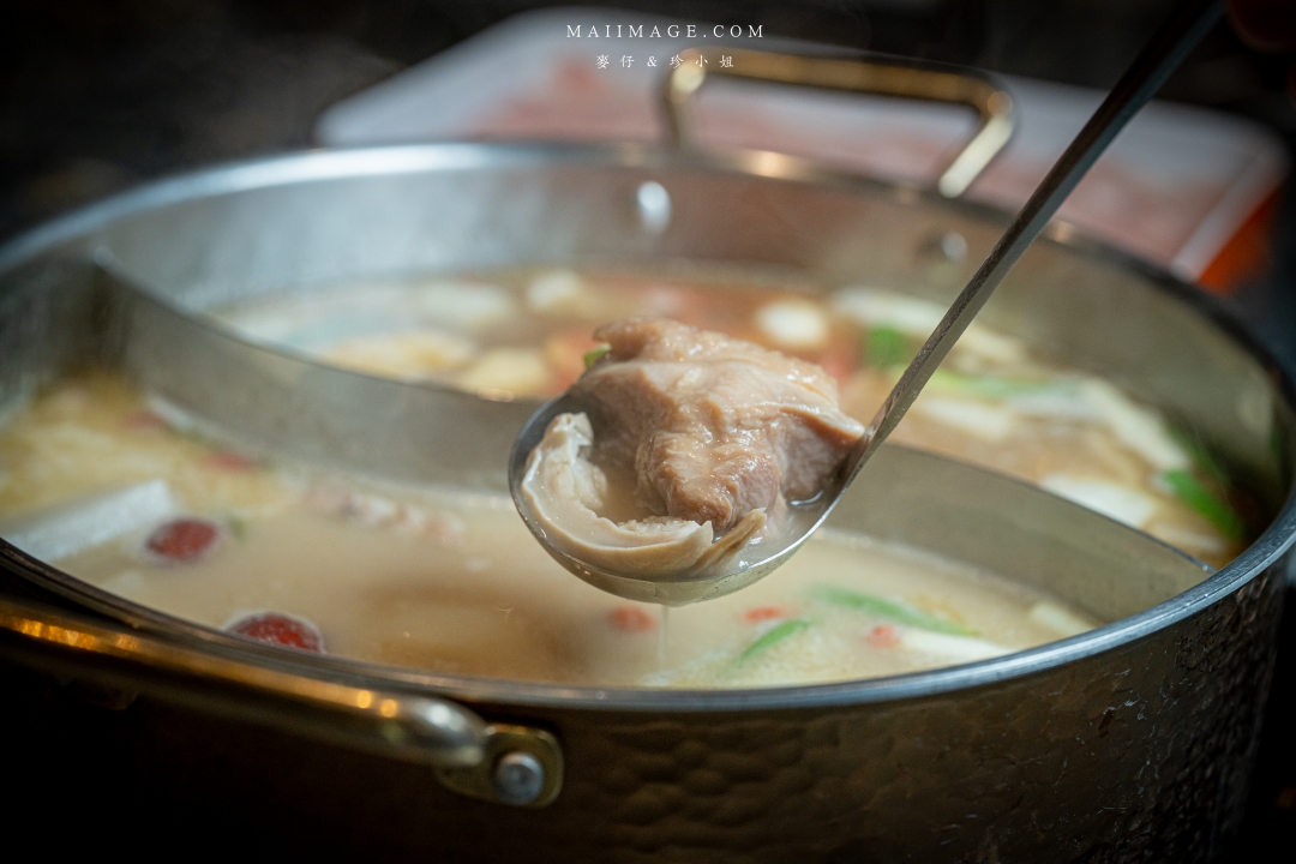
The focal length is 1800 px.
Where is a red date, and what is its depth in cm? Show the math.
Position in the image: (280, 631)
Opposite edges: (227, 624), (323, 639)
Span in the image = sqrt((323 - 227)^2 + (639 - 624)^2) = 97 px
Real span: about 2.0 cm
Depth = focal length * real span / span in the image = 1800 * 2.0 / 97 = 37.1 cm
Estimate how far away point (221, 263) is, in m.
0.539
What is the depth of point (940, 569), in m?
0.412
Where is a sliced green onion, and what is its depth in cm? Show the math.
Position in the image: (888, 610)
Opposite edges: (814, 589), (975, 634)
Span in the image = sqrt((975 - 814)^2 + (634 - 589)^2) = 167 px
Real span: about 3.7 cm
Depth = focal length * real span / span in the image = 1800 * 3.7 / 167 = 39.9 cm
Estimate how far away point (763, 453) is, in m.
0.350
